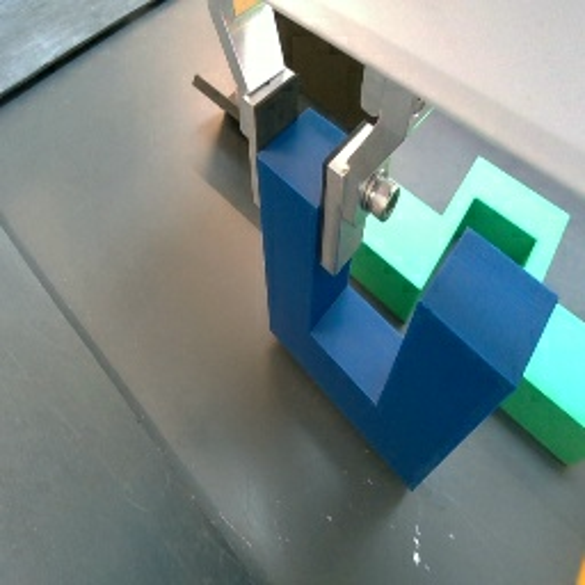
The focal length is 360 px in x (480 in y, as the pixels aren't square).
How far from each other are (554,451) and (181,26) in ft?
1.319

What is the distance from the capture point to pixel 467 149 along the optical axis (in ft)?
0.946

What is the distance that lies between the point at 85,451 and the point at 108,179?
16.9 cm

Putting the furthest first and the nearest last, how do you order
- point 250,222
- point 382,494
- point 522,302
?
1. point 250,222
2. point 382,494
3. point 522,302

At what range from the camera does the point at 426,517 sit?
7.08 inches

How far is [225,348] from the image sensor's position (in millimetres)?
217

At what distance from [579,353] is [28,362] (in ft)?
0.928

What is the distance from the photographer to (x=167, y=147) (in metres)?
0.287

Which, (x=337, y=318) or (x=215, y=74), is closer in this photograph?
(x=337, y=318)

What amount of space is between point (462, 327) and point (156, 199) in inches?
8.96

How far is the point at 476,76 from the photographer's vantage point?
0.209ft

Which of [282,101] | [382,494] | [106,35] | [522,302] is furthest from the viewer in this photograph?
[106,35]

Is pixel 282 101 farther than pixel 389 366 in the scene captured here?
No

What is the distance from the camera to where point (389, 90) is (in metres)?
0.094

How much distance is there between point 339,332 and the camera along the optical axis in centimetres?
17.4

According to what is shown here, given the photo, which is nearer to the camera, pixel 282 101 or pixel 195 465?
pixel 282 101

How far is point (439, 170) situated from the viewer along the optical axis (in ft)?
0.914

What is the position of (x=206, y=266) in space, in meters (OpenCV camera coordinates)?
(-0.053, -0.013, 0.241)

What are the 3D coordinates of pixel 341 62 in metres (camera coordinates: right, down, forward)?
(0.042, -0.129, 0.265)

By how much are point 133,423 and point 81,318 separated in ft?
0.244

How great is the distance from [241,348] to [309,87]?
0.179m

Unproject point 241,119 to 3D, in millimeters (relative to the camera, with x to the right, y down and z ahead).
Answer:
(-17, -48, 131)

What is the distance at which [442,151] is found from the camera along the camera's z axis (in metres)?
0.287
